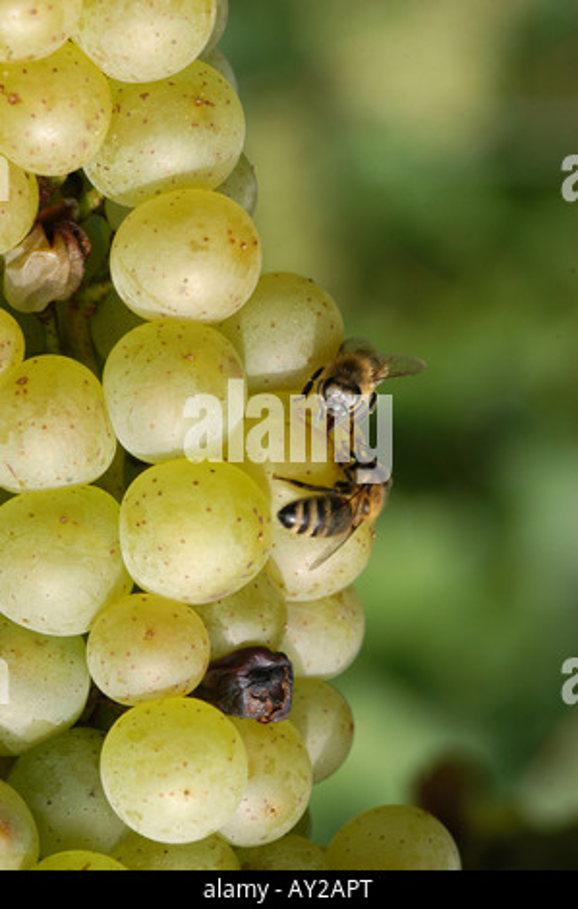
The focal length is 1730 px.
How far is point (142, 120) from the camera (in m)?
0.155
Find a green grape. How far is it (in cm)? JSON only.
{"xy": [169, 136], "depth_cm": 15.5}
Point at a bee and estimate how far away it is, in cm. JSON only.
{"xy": [356, 380], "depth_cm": 17.1}
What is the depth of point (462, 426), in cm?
21.4
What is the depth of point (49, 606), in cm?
15.3
